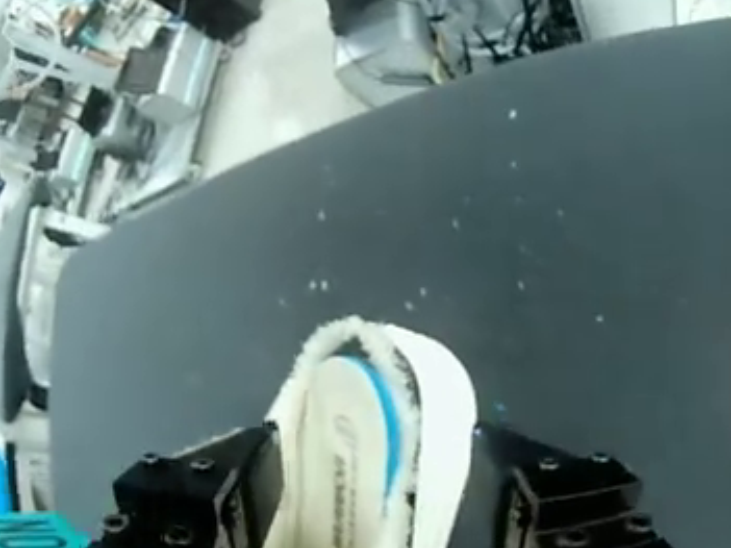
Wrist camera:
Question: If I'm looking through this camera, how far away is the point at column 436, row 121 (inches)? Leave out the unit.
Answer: 9.1

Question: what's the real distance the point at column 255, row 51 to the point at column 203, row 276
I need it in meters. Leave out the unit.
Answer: 1.772

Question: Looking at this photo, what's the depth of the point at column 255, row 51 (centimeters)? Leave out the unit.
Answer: 174.6

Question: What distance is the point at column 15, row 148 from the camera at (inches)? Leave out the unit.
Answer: 105.5

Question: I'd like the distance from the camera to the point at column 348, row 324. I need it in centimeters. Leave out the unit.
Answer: 17.8

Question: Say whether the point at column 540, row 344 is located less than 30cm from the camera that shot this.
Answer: yes

